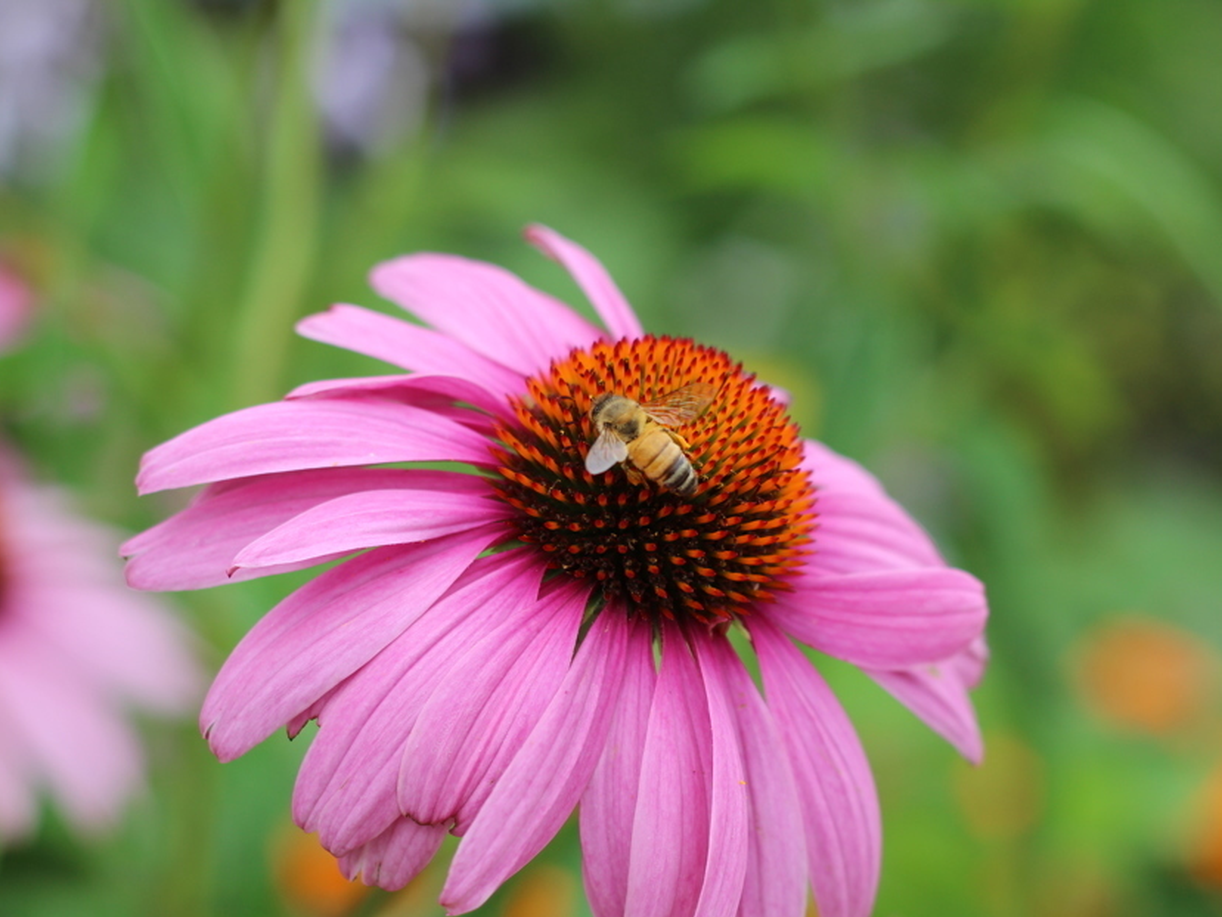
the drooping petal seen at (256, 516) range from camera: 0.181 m.
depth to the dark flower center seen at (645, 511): 0.200 m.
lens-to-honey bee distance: 0.195 m.
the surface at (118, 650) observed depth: 0.295 m.
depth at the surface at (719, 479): 0.206 m.
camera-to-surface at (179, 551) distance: 0.177 m.
